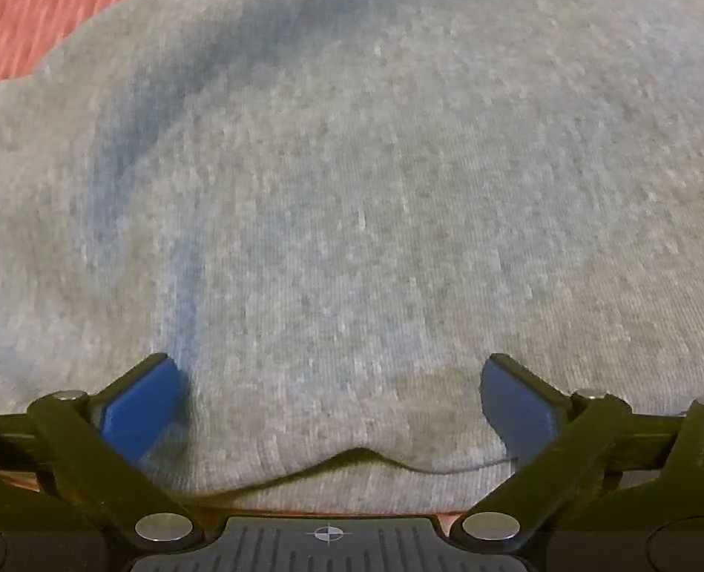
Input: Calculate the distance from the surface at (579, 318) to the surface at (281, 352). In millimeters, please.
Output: Approximately 82 mm.
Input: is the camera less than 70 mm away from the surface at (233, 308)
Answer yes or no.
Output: No.
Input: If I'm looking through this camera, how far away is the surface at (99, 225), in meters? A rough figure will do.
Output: Approximately 0.17 m.
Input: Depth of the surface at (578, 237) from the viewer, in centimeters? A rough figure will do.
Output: Approximately 15 cm.
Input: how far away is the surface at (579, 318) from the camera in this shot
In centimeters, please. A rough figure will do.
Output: Approximately 14 cm.
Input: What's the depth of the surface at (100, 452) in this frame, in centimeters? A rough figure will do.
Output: Approximately 8 cm.
